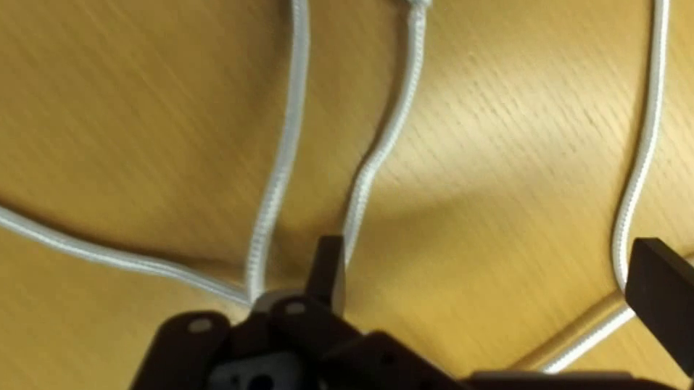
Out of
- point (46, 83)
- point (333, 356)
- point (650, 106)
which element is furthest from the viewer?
point (650, 106)

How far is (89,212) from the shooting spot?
209 millimetres

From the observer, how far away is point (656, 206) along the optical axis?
235 millimetres

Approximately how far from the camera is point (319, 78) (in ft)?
0.69

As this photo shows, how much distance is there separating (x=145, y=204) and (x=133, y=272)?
0.090 feet

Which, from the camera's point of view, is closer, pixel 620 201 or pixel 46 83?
pixel 46 83

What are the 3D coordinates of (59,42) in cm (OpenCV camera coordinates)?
(-10.3, -5.5, 19.9)

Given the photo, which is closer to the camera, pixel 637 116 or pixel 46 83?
pixel 46 83

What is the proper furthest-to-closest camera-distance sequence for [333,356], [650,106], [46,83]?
1. [650,106]
2. [46,83]
3. [333,356]

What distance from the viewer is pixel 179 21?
20.2cm

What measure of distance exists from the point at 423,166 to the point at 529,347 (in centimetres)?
9.8

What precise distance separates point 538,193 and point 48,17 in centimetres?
20.3

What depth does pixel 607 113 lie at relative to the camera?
226 mm

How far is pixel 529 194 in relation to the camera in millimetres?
228

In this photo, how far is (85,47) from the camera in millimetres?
200

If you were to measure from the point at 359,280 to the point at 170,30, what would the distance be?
122 mm

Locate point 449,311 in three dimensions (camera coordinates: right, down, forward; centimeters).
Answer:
(4.5, 5.1, 23.2)

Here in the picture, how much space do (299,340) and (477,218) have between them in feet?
0.45

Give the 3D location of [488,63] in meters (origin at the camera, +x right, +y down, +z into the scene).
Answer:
(0.059, -0.055, 0.217)

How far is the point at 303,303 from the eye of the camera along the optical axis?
0.386 feet

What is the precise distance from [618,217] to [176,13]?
0.20m

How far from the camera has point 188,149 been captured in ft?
0.69

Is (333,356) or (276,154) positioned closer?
(333,356)
